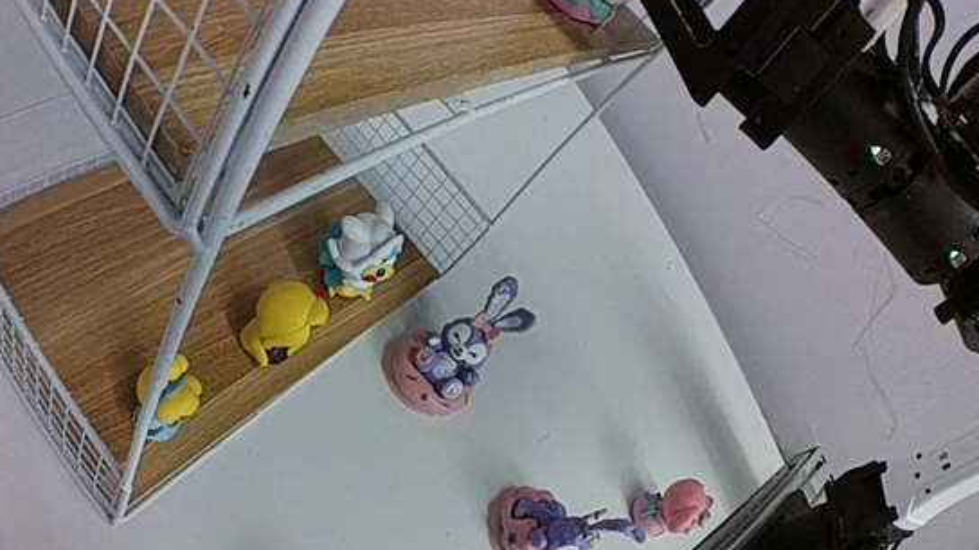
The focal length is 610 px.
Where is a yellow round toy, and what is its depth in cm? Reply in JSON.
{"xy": [288, 308], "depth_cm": 31.7}
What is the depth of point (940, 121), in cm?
18.5
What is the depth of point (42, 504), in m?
0.248
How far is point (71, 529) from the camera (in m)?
0.252
